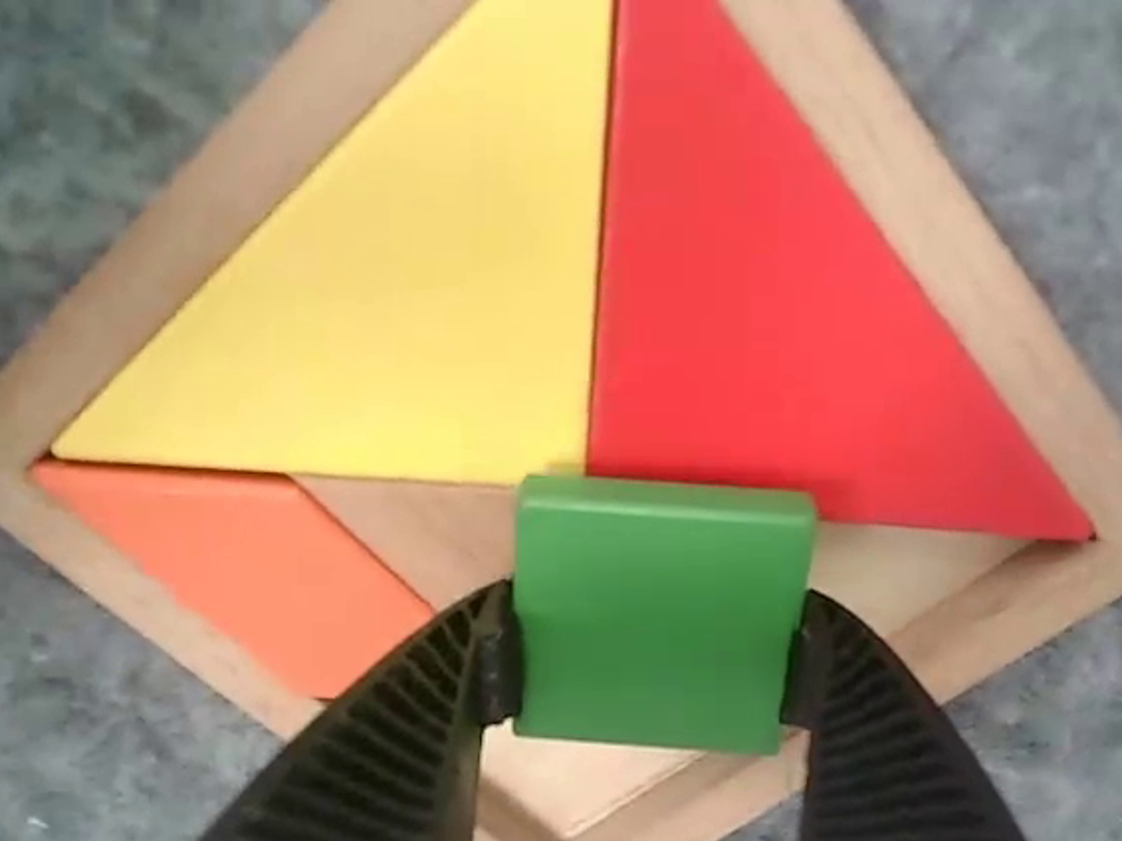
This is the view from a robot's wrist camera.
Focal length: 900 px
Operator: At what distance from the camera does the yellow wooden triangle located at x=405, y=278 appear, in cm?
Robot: 12.0 centimeters.
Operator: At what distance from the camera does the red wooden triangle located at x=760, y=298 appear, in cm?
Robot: 11.9 centimeters.
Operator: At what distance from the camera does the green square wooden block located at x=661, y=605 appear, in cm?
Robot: 12.6 centimeters.
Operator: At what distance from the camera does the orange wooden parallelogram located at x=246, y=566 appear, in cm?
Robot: 13.8 centimeters.
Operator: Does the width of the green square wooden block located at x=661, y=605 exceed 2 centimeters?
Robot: yes
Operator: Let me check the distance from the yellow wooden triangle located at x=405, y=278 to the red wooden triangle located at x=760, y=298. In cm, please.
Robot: Just about 4.7 centimeters.
